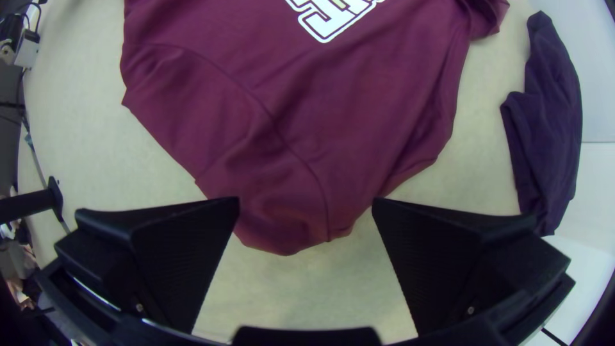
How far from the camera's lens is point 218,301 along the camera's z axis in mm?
150

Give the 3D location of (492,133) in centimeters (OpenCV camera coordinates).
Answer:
(18.2, -1.3, 16.1)

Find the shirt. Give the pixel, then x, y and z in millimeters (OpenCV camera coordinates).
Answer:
(282,223), at (-17, 50, 135)

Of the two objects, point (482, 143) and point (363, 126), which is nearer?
point (363, 126)

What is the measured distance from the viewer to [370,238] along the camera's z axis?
156mm

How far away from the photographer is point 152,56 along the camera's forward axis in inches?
5.17

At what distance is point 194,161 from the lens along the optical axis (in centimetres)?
13.9

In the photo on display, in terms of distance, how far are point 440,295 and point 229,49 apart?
0.607 feet

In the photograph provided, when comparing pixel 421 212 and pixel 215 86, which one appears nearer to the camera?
pixel 421 212

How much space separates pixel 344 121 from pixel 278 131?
1.64 inches

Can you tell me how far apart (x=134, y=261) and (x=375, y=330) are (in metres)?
0.230

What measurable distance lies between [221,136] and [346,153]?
80 mm

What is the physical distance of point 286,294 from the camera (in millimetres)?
153

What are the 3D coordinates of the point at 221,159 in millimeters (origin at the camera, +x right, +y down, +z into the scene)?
(-54, 8, 131)

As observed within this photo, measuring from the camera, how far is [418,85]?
0.493 feet

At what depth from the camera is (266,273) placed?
15.2cm

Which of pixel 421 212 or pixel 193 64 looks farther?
pixel 193 64

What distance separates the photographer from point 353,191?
0.444ft
